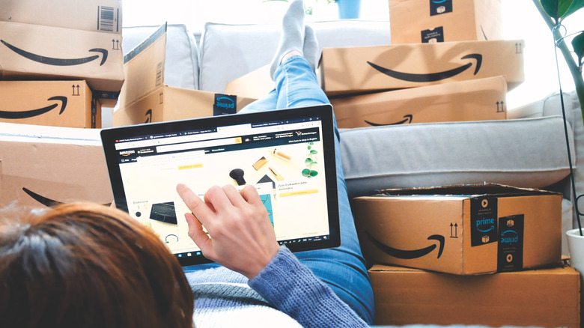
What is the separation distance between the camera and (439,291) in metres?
0.72

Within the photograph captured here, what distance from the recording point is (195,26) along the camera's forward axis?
1.83 meters

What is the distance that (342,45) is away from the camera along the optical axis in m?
1.69

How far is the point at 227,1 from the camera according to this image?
212 cm

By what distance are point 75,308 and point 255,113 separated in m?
0.39

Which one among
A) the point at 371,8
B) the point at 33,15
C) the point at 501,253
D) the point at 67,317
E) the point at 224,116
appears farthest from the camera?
the point at 371,8

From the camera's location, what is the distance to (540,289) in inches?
27.5

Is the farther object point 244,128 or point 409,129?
point 409,129

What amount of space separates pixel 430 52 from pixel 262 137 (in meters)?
0.76

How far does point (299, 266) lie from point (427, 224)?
1.21ft

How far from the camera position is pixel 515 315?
27.7 inches

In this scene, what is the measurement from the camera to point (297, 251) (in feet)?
1.96

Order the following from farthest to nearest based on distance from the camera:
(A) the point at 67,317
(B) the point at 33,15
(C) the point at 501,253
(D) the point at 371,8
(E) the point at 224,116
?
(D) the point at 371,8
(B) the point at 33,15
(C) the point at 501,253
(E) the point at 224,116
(A) the point at 67,317

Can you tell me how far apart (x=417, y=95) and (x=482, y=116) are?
0.19 m

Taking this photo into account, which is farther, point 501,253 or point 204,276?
point 501,253

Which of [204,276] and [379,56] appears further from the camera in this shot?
[379,56]

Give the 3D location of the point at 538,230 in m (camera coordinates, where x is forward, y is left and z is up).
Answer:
(0.73, -0.49, -0.13)

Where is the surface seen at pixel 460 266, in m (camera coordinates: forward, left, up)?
(0.68, -0.31, -0.19)

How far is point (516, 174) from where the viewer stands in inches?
37.7

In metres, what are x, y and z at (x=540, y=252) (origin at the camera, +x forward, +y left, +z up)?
(0.73, -0.49, -0.18)

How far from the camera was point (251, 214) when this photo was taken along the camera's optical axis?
45 cm

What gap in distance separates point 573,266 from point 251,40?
56.3 inches

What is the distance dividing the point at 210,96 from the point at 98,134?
0.37 metres
